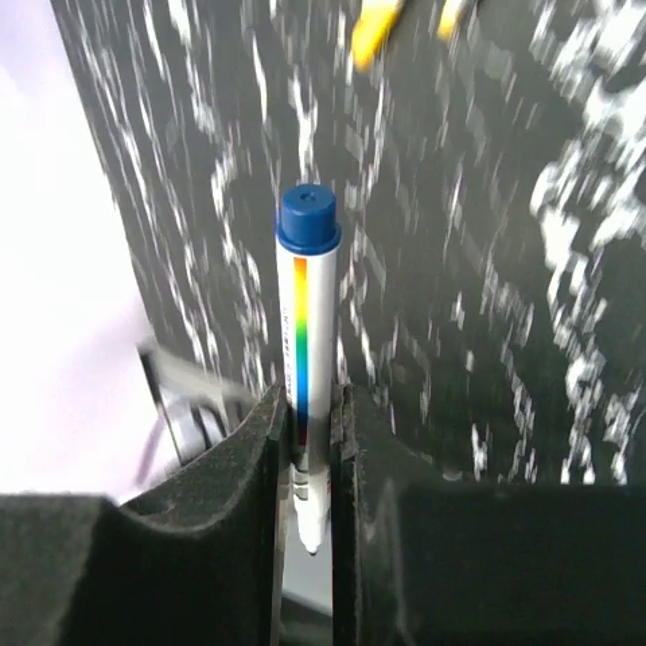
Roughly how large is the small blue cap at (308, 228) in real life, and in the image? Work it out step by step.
Actual size ≈ 1.2 cm
Edge pixels: (308, 185), (308, 255)
Apparent size = 255 − 185 = 70 px
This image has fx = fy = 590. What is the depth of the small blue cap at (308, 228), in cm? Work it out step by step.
Depth = focal length × actual size ÷ apparent size = 590 × 1.2 ÷ 70 = 10.1 cm
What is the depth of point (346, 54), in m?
0.356
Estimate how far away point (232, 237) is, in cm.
53.3
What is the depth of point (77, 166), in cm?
69.3
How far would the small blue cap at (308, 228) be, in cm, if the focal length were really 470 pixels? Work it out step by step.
Depth = focal length × actual size ÷ apparent size = 470 × 1.2 ÷ 70 = 8.1 cm
